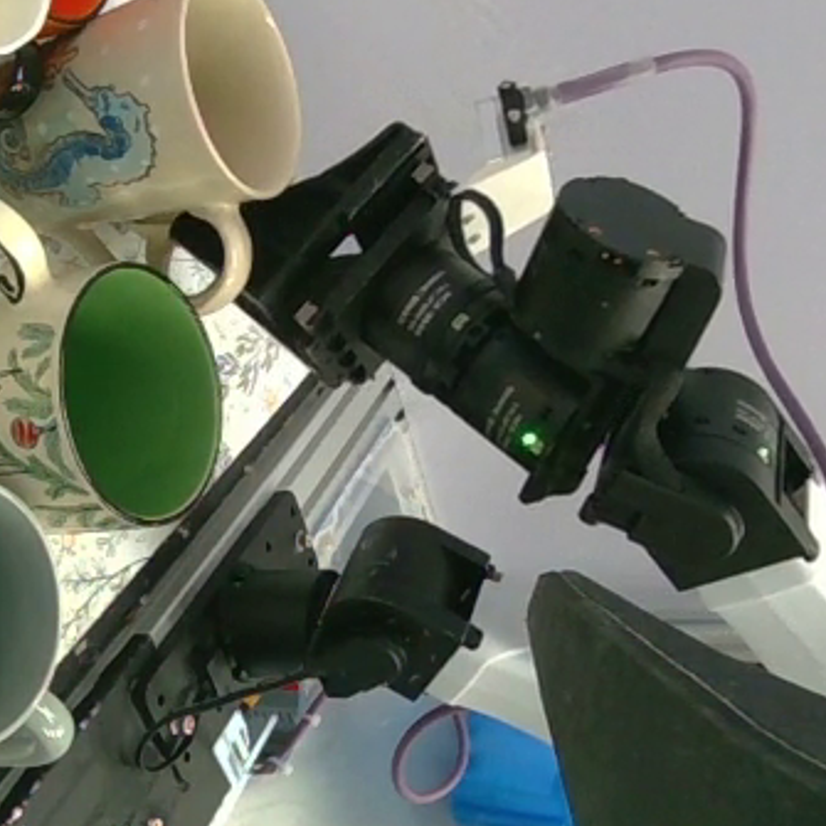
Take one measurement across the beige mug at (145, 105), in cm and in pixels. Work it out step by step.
Real span ≈ 10.9 cm
Opposite edges: (50, 56), (289, 179)
Span in pixels = √((289 - 50)² + (179 - 56)²) = 269 px
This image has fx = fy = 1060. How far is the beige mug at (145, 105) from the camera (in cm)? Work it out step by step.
Depth = focal length × real span / span in pixels = 1060 × 10.9 / 269 = 43.0 cm
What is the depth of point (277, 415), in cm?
72.8
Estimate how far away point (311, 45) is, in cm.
75.2
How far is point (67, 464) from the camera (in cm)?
36.9
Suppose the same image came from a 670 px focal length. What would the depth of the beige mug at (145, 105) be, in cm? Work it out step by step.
Depth = focal length × real span / span in pixels = 670 × 10.9 / 269 = 27.1 cm
